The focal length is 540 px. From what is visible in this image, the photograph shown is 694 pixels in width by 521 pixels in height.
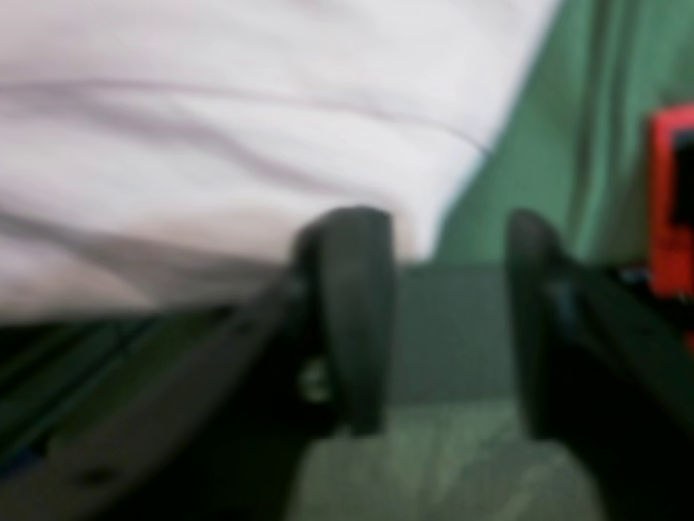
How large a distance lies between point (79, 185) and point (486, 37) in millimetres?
111

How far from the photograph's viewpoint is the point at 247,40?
14.3 centimetres

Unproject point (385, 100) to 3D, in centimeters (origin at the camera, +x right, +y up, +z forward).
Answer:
(1.1, 4.0, 14.0)

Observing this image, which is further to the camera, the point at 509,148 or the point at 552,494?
the point at 552,494

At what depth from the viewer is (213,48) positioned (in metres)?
0.144

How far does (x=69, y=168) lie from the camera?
0.155 meters

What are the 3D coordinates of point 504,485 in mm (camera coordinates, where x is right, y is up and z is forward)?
(294, -424, 959)

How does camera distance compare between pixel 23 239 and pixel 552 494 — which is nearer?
pixel 23 239

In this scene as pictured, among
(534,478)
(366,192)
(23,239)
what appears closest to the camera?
(366,192)

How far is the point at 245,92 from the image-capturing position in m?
0.144

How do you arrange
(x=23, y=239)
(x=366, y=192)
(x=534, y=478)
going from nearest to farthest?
(x=366, y=192), (x=23, y=239), (x=534, y=478)

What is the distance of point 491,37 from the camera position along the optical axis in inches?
5.37

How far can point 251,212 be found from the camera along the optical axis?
143mm

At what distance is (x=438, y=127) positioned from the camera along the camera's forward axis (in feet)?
0.453

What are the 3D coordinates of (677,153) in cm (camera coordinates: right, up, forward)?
(9.1, 3.0, 13.7)

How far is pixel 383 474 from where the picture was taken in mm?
977

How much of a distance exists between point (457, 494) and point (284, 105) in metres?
0.983

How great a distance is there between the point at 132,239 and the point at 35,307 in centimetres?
3.9

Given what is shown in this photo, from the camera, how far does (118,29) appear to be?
147 mm

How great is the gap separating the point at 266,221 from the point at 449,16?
69 mm

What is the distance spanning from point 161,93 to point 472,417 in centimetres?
88.7

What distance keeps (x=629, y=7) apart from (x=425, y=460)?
937 millimetres
